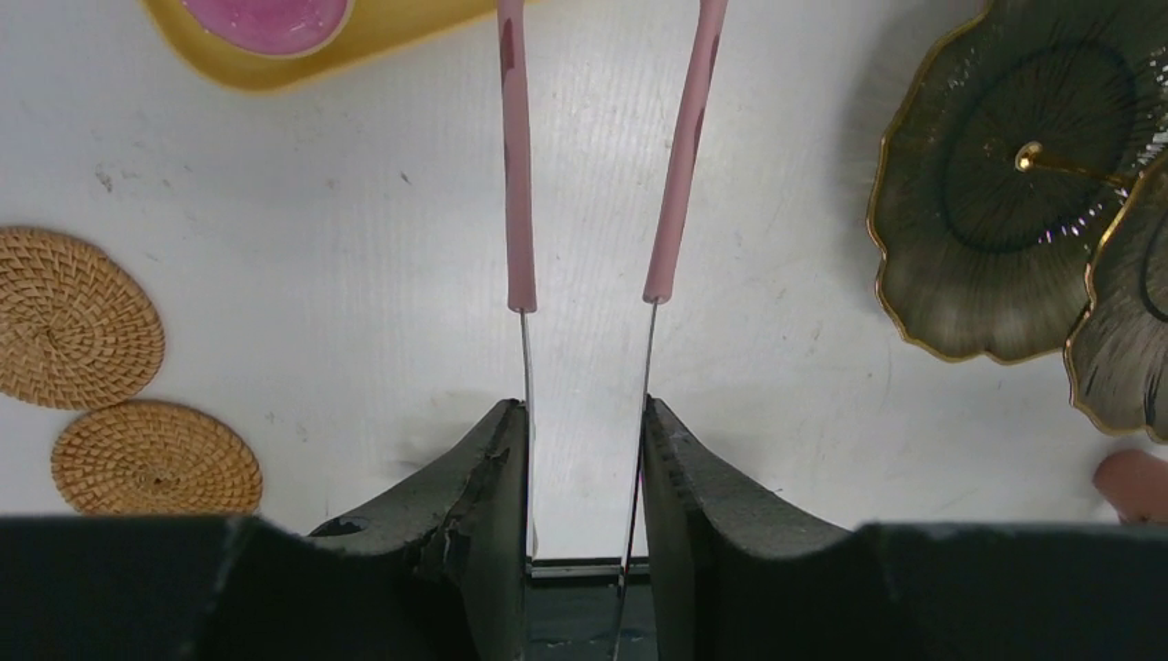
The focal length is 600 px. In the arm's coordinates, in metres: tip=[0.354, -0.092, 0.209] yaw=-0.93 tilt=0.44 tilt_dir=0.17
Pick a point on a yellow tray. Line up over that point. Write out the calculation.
Yellow tray: at (265, 75)
Spot straight below the gripper: (515, 206)
Error right in the image ≈ -0.108 m
Error up in the image ≈ 0.067 m
Image right, in the arm's axes = (cos(yaw), sin(yaw)) = (cos(-0.93), sin(-0.93)) = (0.598, -0.802)
Image up, in the arm's axes = (-sin(yaw), cos(yaw)) = (0.802, 0.598)
Move = error right × image right + error up × image up = -0.108 × (0.598, -0.802) + 0.067 × (0.802, 0.598) = (-0.011, 0.127) m
New position = tip + move = (0.354, -0.092) + (-0.011, 0.127) = (0.343, 0.035) m
Distance to move = √((-0.011)² + 0.127²) = 0.127 m
Lined up to begin with (within 0.02 m)? 0.127 ≥ 0.02, so no
